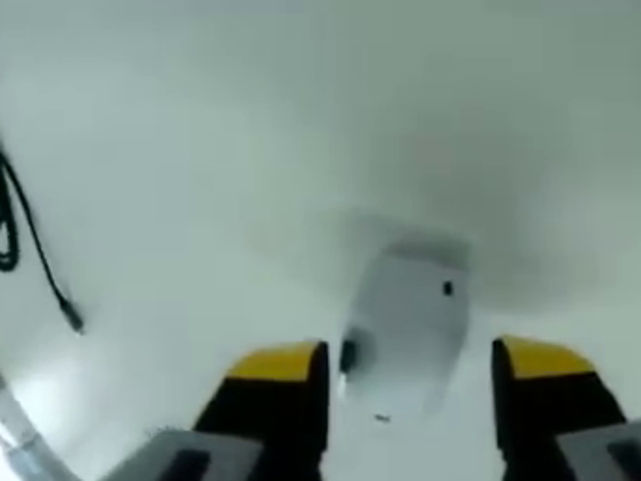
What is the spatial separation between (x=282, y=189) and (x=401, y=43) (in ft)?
0.212

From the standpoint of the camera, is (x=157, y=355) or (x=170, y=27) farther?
(x=157, y=355)

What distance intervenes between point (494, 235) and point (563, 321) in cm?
4.8

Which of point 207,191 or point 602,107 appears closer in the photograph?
point 602,107

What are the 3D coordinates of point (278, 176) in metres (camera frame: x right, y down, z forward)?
(-0.015, -0.022, 0.137)

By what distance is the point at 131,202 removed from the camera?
0.171 meters

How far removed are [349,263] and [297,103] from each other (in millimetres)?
59

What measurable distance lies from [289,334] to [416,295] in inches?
3.34

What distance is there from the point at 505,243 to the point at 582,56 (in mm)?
66

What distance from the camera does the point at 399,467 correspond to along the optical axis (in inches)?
7.75

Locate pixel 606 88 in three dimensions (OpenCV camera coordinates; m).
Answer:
(0.085, -0.043, 0.087)

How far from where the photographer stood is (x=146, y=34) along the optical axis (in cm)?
13.2

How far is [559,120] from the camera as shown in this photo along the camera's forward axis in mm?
97

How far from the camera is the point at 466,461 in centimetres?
18.0

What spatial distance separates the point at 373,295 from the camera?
0.102m

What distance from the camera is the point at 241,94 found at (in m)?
0.129

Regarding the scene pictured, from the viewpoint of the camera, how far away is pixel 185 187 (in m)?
0.154

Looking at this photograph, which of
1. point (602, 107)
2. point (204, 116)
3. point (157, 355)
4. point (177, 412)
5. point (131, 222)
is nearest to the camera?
point (602, 107)

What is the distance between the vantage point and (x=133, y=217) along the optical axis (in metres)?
0.174

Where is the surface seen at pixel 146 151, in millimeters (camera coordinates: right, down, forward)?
(-77, -34, 155)

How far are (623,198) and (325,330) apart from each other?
124 mm

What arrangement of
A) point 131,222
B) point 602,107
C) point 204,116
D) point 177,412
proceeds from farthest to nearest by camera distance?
point 177,412 → point 131,222 → point 204,116 → point 602,107

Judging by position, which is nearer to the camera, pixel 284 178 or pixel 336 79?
pixel 336 79
